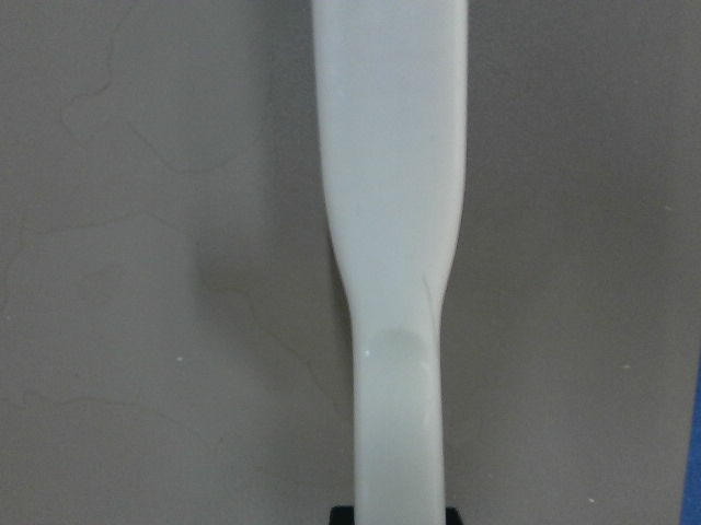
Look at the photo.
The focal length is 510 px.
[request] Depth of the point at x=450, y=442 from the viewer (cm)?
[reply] Around 20.2 cm.
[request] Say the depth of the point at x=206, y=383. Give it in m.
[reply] 0.203 m, roughly.
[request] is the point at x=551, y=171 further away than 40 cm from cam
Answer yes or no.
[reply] no
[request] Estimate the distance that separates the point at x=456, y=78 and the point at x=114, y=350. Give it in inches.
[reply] Looks like 6.5 in.
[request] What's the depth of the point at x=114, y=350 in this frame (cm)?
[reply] Roughly 20.3 cm.
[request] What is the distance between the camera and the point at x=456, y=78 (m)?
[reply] Close to 0.132 m.
